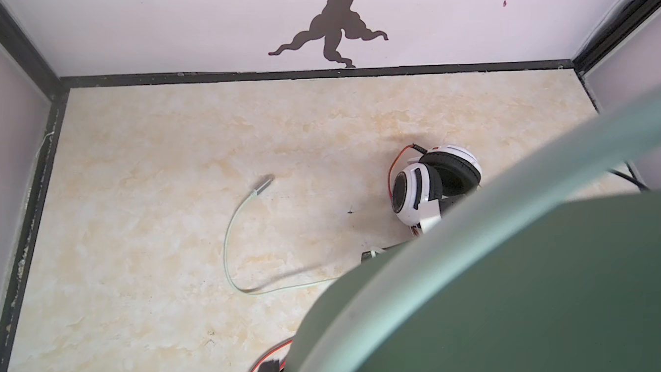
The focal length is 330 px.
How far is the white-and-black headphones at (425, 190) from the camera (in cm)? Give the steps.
True size ≈ 14.8 cm
Edge pixels: (397, 215), (470, 151)
Size in the image = √((470 - 397)² + (215 - 151)²) = 97 px
Depth = focal length × true size / size in the image = 330 × 14.8 / 97 = 50.4 cm
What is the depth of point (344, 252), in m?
0.563
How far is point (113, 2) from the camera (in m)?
0.577
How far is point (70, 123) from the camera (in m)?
0.640
